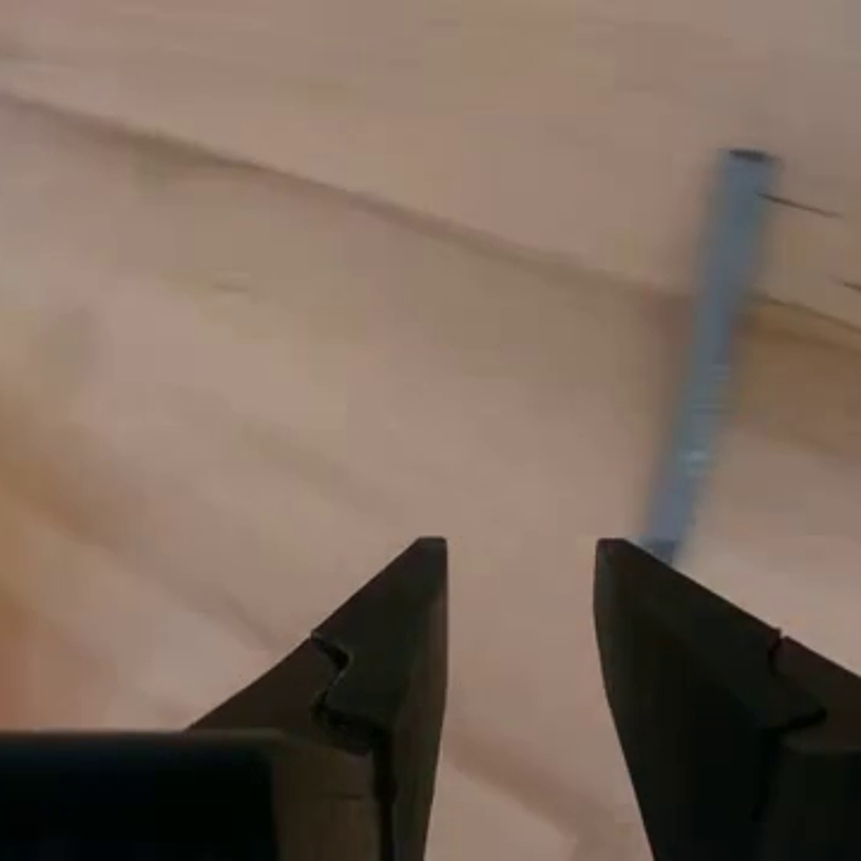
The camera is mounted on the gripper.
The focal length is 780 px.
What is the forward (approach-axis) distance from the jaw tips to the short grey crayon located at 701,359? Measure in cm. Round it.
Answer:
5 centimeters or so.
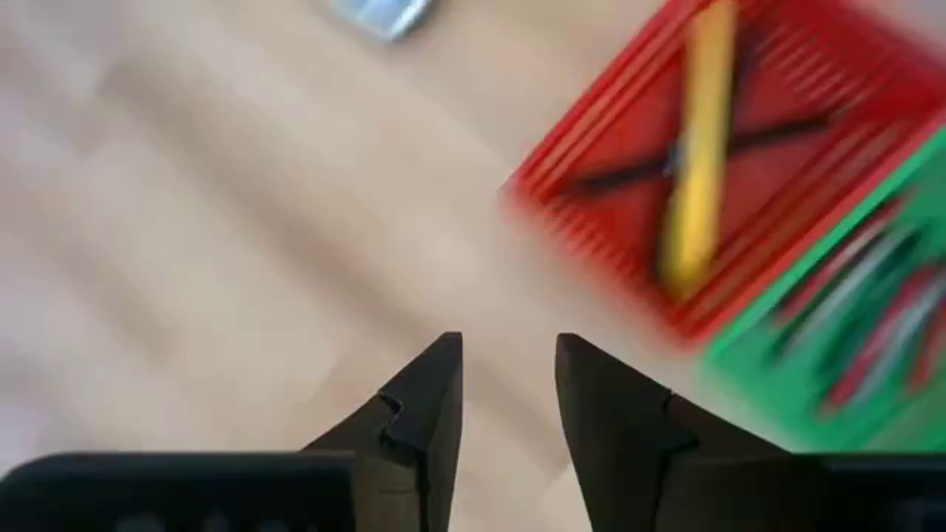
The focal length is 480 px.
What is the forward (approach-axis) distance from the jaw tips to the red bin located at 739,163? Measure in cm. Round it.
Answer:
16 centimeters or so.
